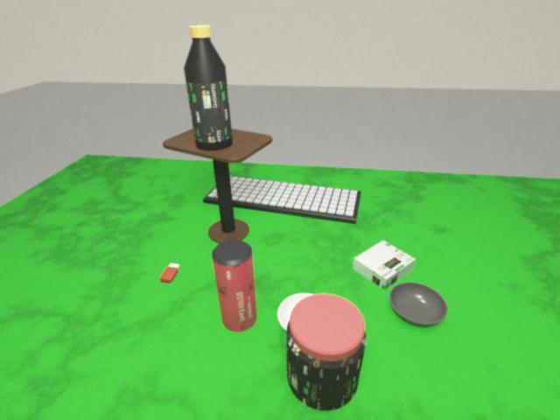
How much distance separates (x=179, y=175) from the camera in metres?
0.933

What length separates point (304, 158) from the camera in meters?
2.553

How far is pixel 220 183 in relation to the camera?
623mm

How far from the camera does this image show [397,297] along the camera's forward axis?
20.72 inches

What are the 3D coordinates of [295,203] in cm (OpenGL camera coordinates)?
(3.5, 1.5, -76.7)

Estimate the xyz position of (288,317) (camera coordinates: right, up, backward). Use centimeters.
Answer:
(1.2, -16.0, -50.2)

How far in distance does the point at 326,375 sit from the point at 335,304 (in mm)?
77

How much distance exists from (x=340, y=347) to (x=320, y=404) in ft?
0.298

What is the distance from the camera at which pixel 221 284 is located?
438mm

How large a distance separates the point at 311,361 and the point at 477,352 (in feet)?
0.849

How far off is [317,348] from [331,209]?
427 mm

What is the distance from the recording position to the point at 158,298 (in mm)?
545

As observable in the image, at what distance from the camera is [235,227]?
0.701 metres

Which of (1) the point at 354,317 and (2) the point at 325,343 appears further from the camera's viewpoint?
(1) the point at 354,317

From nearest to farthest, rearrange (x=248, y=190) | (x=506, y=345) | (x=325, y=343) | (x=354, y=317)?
(x=325, y=343) < (x=354, y=317) < (x=506, y=345) < (x=248, y=190)

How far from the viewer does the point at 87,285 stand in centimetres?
57.3

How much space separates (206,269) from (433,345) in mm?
380

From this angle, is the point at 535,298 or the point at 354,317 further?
the point at 535,298

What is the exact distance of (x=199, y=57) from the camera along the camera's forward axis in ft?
1.580

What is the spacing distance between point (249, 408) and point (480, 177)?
2.697 feet

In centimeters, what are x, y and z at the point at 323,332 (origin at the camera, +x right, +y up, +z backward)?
(4.6, -13.1, -35.7)

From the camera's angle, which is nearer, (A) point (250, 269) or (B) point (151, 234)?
(A) point (250, 269)

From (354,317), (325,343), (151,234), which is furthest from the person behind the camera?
(151,234)
